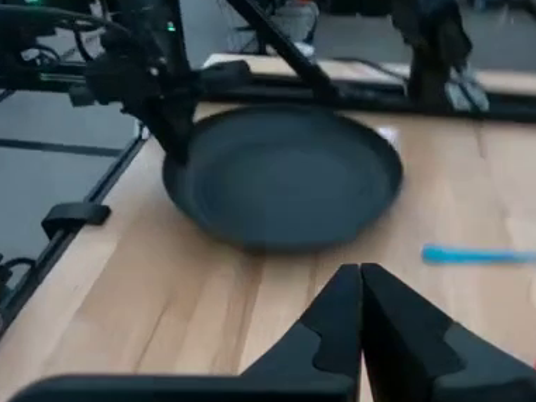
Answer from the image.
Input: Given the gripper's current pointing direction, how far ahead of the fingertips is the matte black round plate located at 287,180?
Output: about 37.9cm
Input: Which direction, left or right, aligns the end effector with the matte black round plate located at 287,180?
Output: left
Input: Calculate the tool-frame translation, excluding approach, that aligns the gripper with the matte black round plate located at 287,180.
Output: left by 3.9cm / down by 9.7cm
